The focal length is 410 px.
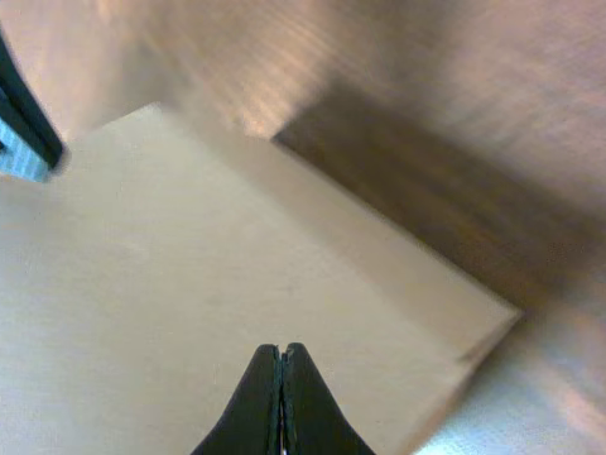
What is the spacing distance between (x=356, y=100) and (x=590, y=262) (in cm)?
14.9

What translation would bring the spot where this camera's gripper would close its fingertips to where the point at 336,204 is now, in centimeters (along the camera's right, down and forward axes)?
(2.6, -4.9, 15.7)

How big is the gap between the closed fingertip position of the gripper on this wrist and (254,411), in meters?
0.033

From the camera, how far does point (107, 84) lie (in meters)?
0.436

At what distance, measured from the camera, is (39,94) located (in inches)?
21.57

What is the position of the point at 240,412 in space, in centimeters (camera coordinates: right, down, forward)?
(-1.0, 2.9, 6.3)

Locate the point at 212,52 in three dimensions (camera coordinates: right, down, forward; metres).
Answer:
(-0.075, -0.145, 0.334)

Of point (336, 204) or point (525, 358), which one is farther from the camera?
point (336, 204)

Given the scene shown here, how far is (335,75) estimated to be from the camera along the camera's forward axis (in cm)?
26.4

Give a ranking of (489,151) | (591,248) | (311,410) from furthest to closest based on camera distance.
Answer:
(489,151) → (591,248) → (311,410)

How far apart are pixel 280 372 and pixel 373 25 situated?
22.8cm

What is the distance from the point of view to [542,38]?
19.7 centimetres

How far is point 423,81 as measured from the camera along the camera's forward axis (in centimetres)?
23.0

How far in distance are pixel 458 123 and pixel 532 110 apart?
0.034 m

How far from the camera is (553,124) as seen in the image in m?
0.195

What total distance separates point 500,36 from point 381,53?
0.211 ft

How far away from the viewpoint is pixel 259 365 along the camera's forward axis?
0.263 ft

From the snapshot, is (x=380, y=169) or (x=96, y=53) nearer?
(x=380, y=169)

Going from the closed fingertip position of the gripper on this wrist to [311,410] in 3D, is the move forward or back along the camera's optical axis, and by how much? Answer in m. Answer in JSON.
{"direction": "back", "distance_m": 0.031}

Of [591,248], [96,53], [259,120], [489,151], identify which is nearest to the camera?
[591,248]

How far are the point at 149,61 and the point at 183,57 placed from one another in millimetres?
54

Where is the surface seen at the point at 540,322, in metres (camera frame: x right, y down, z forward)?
(0.112, 0.045, 0.198)

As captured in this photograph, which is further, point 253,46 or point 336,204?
point 253,46

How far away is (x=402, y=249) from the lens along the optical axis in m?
0.230

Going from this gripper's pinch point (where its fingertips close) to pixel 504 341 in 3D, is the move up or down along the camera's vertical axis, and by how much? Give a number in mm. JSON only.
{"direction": "down", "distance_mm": 22}

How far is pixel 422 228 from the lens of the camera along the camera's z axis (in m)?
0.232
